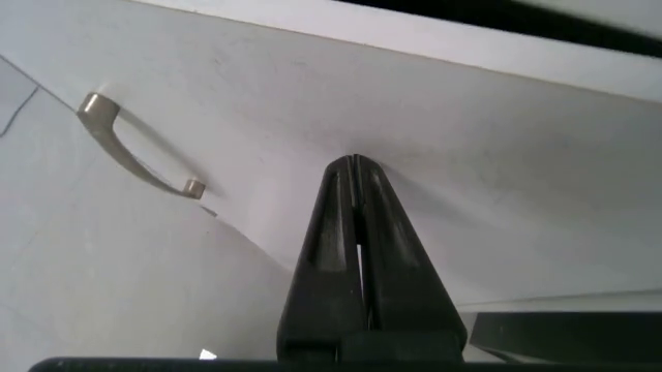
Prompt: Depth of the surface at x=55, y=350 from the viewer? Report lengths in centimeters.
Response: The depth is 91.3cm.

